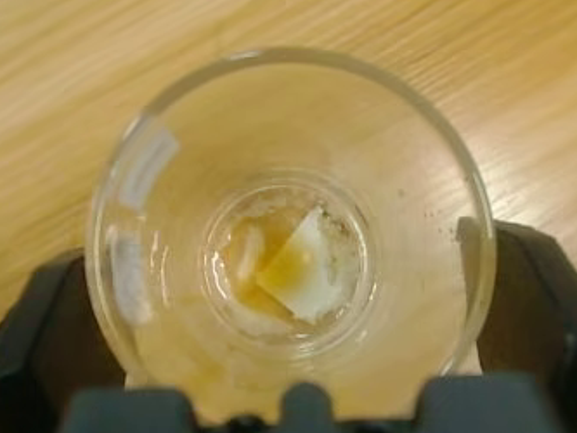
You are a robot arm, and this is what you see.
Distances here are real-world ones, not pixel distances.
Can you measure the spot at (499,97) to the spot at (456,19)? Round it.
3 centimetres
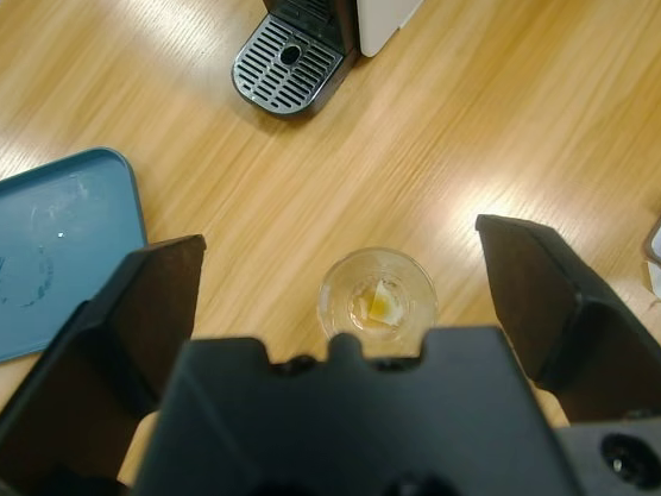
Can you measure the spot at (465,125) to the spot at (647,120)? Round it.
14 centimetres
